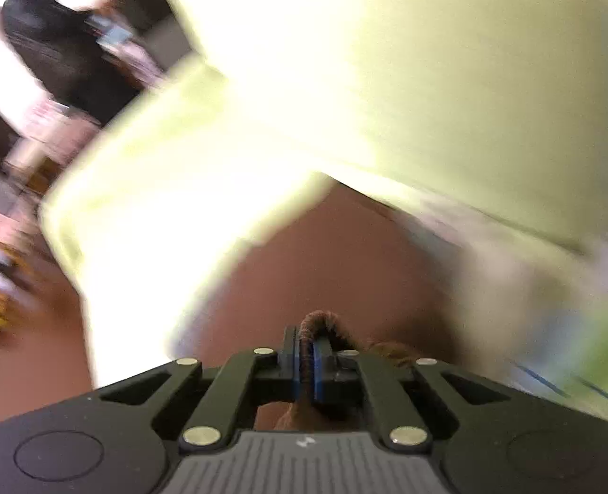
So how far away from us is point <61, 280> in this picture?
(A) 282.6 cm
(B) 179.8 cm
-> B
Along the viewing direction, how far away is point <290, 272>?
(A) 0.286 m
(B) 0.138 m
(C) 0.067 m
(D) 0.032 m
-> A
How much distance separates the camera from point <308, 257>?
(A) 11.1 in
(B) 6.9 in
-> A
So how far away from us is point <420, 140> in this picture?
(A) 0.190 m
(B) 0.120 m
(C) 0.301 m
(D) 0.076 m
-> C
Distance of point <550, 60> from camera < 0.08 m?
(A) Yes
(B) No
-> B
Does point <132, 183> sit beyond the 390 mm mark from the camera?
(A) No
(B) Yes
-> B
